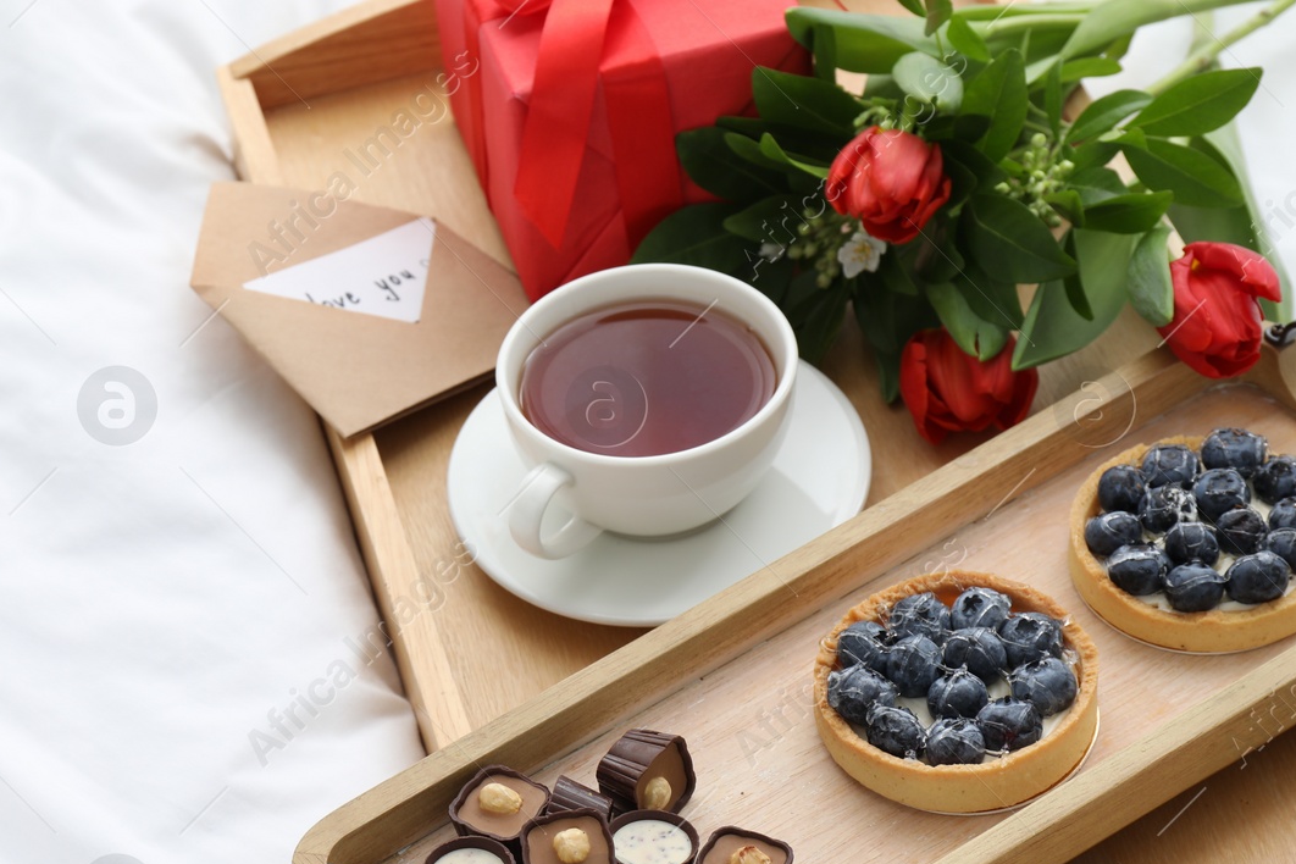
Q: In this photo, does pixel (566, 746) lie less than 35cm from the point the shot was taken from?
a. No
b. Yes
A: a
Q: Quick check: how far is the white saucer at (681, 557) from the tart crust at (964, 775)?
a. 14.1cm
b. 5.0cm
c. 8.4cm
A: a
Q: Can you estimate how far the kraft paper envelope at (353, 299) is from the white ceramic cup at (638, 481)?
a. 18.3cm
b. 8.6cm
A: a
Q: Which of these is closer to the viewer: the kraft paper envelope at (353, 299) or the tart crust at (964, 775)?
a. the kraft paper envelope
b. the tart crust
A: b
